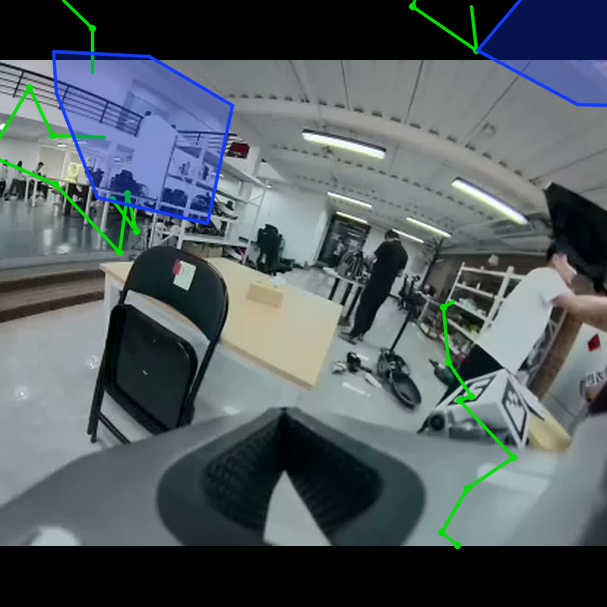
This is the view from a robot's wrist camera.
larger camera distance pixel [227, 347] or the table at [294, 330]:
table at [294, 330]
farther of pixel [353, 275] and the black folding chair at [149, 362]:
pixel [353, 275]
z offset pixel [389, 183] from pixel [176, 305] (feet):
12
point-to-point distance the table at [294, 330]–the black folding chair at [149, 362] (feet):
2
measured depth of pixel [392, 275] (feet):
10
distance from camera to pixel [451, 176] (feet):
10
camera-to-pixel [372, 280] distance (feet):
10
